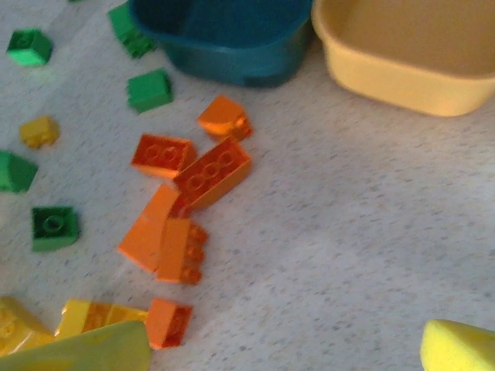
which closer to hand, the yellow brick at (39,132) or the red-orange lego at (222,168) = red-orange lego
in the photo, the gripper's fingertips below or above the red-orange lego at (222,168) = below
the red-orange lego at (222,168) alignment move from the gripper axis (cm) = left by 4.9, down by 2.1
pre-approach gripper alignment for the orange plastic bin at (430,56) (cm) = right by 13.3, up by 6.3
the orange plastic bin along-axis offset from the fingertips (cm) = 26.4
